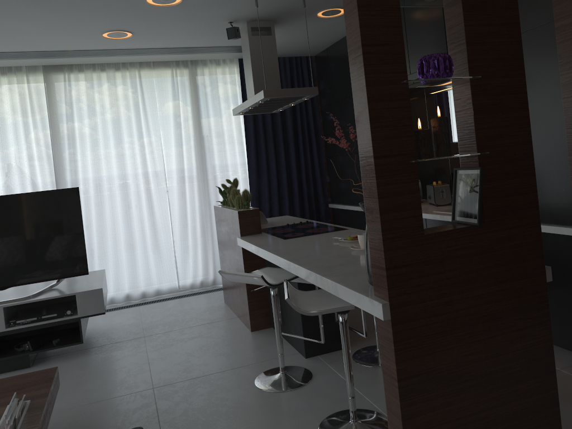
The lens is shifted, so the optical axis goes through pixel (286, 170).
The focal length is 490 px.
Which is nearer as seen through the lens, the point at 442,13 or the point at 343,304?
the point at 343,304

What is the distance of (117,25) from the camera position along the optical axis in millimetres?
3992

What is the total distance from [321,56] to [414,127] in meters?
4.01

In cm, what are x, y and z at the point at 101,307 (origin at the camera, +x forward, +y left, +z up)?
(376, 140, -104)

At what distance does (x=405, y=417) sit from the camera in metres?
1.77

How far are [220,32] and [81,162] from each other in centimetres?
205

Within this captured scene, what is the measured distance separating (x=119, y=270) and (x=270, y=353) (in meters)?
2.47

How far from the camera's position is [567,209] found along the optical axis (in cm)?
280

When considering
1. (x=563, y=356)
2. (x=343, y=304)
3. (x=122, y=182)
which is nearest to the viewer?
(x=343, y=304)

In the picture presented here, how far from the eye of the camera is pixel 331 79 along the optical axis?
5.55 m

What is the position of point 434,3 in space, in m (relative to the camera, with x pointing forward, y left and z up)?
(1.97, -0.59, 0.67)

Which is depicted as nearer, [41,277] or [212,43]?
[41,277]

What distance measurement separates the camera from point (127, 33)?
166 inches

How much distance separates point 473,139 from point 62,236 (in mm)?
3222

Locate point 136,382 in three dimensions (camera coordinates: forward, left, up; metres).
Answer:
(3.17, 0.96, -1.36)

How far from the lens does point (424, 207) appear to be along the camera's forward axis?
450 centimetres

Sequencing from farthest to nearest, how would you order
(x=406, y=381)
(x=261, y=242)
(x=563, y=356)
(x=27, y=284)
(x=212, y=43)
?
(x=212, y=43) > (x=27, y=284) > (x=261, y=242) > (x=563, y=356) > (x=406, y=381)

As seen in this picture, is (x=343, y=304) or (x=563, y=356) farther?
(x=563, y=356)

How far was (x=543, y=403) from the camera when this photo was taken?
6.49 feet

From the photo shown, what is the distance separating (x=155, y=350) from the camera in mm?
3728

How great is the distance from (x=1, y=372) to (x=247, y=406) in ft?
6.78

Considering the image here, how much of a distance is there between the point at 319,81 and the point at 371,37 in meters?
4.14

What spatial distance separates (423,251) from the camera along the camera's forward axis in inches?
71.4
